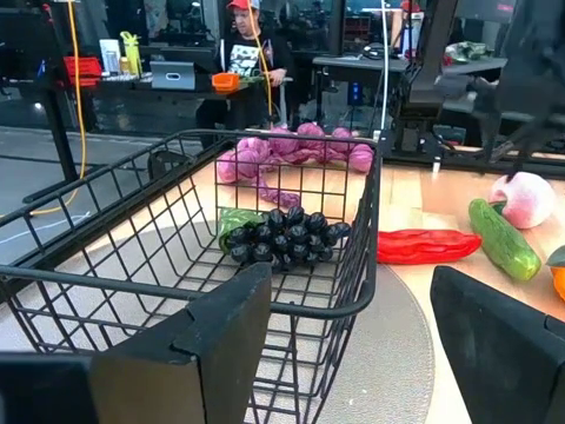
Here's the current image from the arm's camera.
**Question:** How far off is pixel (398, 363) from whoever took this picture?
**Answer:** roughly 29.9 centimeters

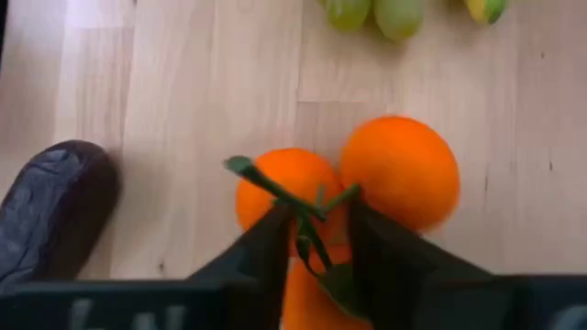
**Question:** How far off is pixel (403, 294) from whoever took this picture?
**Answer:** roughly 6.5 centimeters

